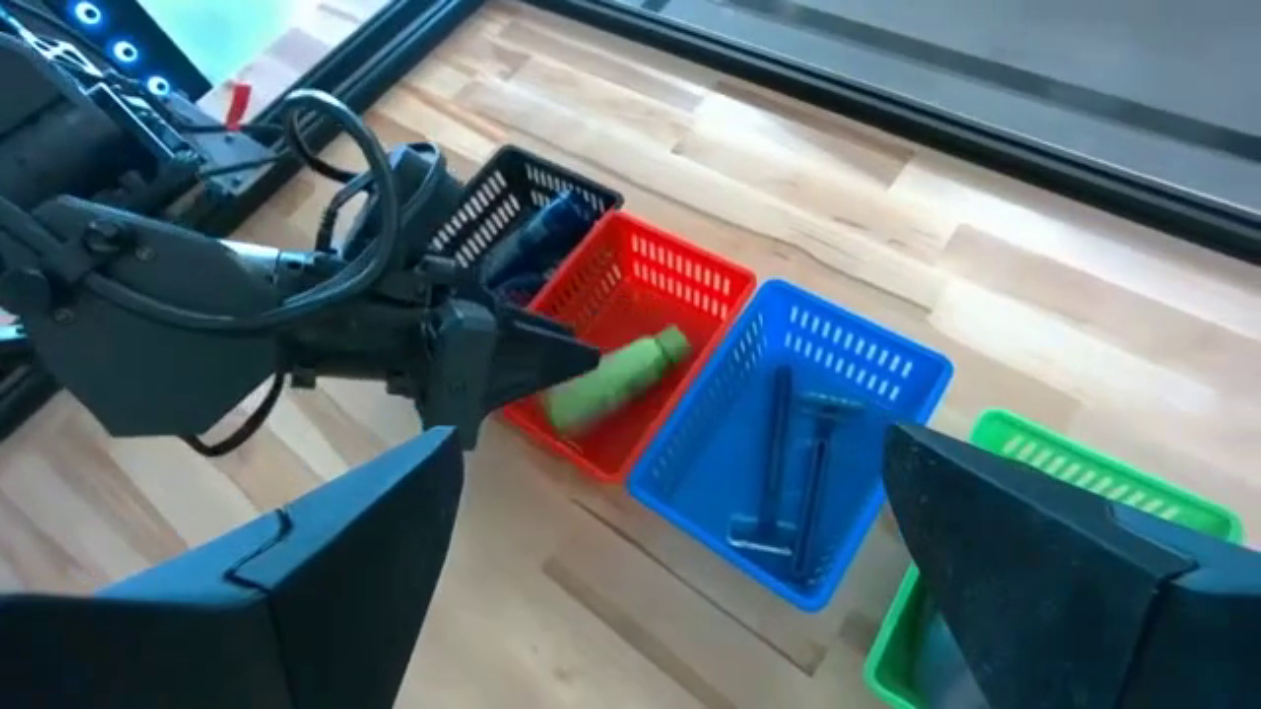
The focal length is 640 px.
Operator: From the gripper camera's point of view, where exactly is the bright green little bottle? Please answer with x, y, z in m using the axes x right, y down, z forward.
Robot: (-0.008, 0.015, 0.376)
